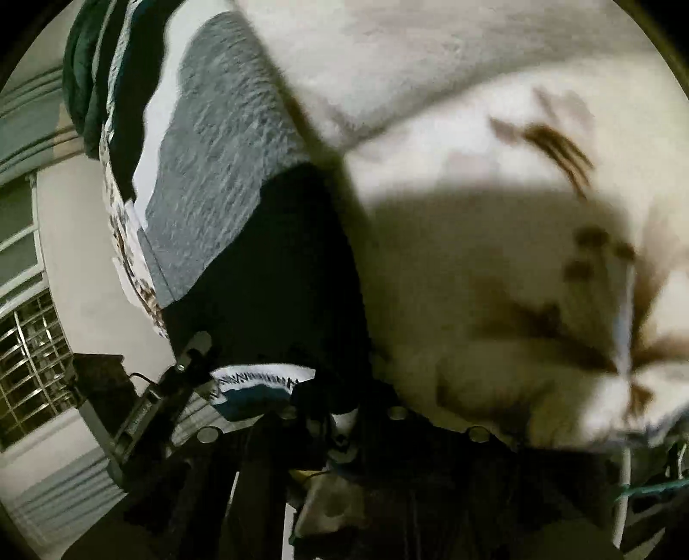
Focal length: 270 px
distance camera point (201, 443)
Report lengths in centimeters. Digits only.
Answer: 7.2
